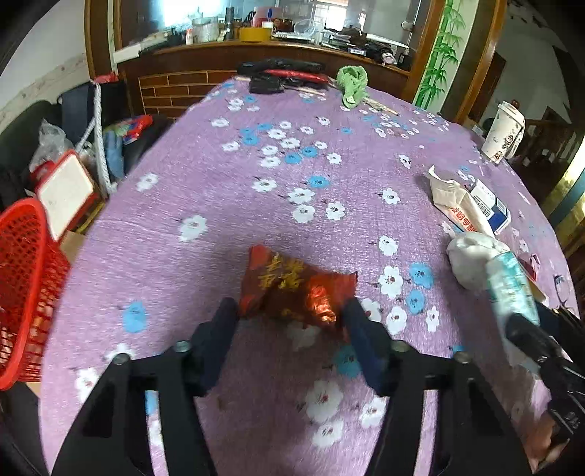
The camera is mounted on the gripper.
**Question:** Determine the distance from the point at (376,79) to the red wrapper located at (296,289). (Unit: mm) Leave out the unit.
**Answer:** 787

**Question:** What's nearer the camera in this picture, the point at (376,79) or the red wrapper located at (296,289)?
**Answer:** red wrapper located at (296,289)

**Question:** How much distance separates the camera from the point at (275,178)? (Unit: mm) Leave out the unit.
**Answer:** 209

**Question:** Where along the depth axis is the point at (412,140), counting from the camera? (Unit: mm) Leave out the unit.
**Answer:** 328

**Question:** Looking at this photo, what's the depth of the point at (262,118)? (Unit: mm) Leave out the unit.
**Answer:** 288

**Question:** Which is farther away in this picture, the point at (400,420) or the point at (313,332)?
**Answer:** point at (313,332)

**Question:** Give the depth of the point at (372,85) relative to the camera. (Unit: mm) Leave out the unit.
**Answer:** 591

